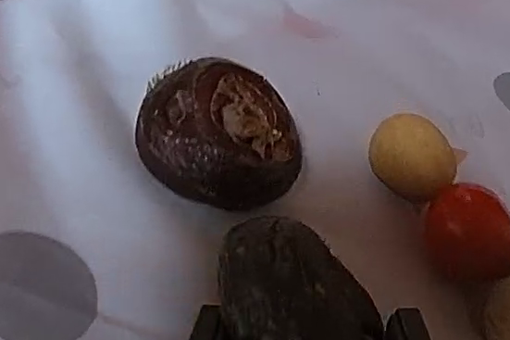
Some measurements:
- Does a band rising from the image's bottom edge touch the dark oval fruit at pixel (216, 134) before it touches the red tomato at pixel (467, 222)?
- no
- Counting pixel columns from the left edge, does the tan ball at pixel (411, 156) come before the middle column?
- no
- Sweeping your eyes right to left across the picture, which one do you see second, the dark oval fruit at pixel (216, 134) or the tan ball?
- the dark oval fruit
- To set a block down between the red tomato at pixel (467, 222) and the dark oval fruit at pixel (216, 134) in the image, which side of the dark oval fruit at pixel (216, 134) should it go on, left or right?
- right
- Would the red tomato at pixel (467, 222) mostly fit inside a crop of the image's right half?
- yes
